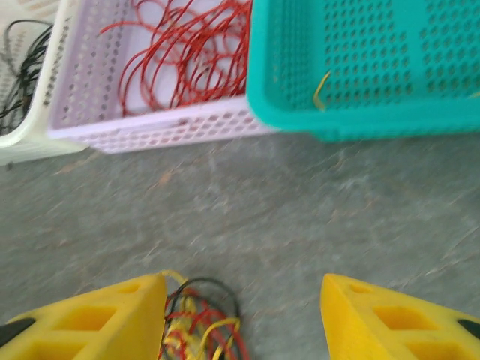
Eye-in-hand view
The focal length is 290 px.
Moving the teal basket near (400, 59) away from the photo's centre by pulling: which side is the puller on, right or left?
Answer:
right
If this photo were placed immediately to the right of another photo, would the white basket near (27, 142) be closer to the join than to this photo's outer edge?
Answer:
yes
